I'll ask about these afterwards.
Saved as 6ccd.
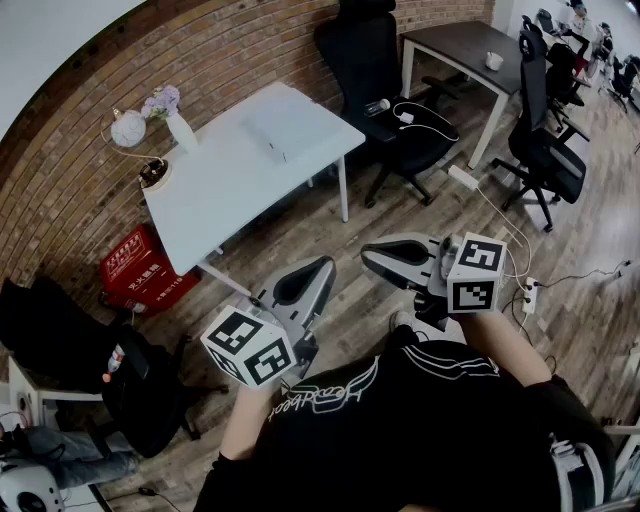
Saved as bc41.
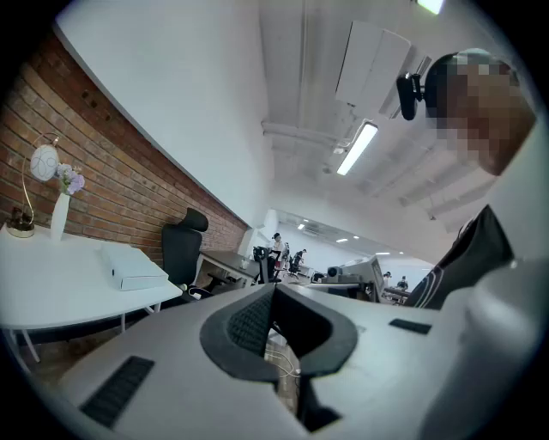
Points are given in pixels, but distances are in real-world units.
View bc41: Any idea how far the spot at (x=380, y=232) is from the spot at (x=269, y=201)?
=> ~3.4m
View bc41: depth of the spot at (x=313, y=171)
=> ~3.1m
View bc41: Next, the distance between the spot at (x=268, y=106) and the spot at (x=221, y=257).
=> ~2.5m
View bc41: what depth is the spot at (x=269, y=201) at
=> ~3.6m
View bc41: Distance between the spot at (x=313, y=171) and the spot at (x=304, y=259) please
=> ~3.7m
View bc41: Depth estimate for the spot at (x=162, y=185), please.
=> ~0.8m
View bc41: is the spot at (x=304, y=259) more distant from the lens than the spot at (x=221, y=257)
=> yes
